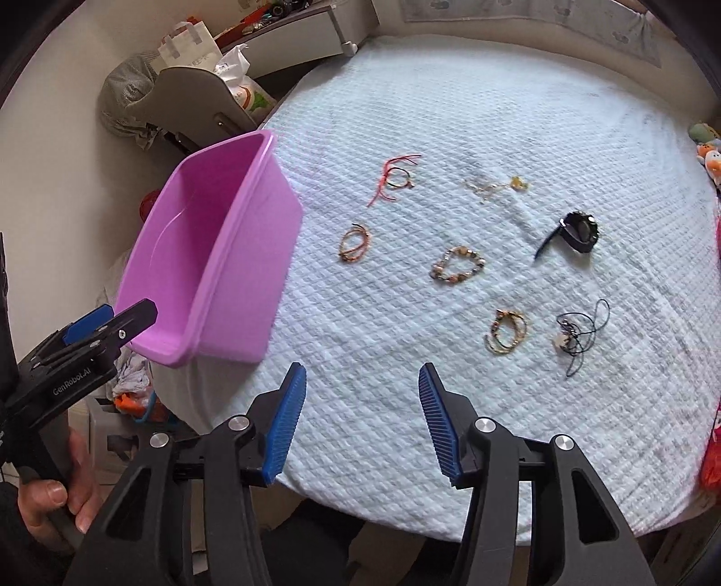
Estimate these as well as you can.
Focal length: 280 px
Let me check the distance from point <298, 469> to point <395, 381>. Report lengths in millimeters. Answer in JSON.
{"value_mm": 197}

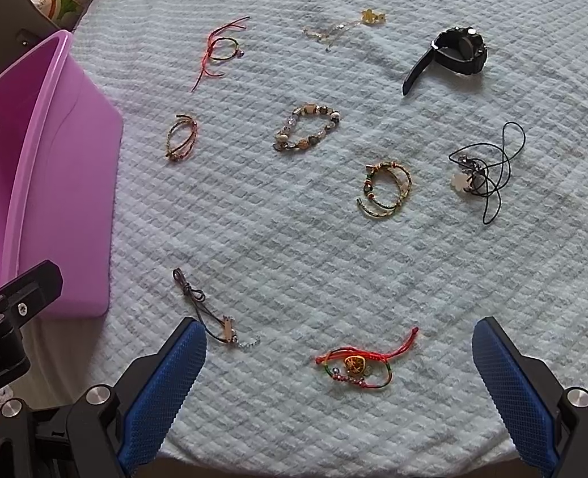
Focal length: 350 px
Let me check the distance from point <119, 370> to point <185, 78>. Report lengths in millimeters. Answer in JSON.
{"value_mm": 413}

